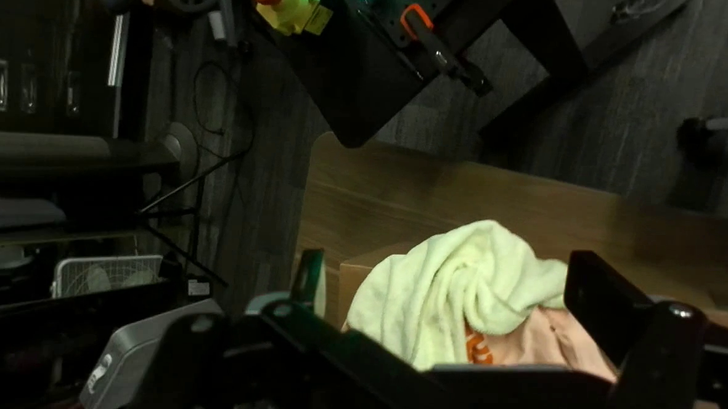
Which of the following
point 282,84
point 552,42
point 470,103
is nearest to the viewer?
point 552,42

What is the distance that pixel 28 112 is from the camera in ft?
6.78

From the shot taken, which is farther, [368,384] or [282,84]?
[282,84]

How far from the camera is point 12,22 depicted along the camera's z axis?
1.93m

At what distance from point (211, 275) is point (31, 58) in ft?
4.15

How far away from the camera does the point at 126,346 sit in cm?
184.4

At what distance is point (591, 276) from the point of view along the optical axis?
0.14 meters

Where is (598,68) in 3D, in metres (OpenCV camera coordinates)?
(0.688, -0.399, 1.329)

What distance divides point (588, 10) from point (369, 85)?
41.49 inches

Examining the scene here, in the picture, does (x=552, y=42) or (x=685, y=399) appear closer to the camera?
(x=685, y=399)

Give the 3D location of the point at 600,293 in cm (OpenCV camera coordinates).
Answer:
(7.2, 2.7, 13.8)

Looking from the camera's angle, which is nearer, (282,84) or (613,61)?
(613,61)

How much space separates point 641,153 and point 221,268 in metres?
1.87

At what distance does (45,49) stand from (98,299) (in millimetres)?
1215

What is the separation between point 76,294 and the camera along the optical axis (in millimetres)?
2335

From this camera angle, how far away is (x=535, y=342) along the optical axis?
46.8 centimetres

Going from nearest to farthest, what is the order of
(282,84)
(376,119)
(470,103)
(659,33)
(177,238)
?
(376,119), (659,33), (470,103), (282,84), (177,238)

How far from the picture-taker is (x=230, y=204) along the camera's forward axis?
2206mm

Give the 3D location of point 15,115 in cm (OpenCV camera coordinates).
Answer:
(-157.3, -40.3, 203.4)

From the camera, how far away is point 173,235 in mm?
2424

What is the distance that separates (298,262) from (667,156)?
1059 mm

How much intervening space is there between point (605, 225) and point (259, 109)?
166.5 centimetres

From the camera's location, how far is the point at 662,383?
8.4cm
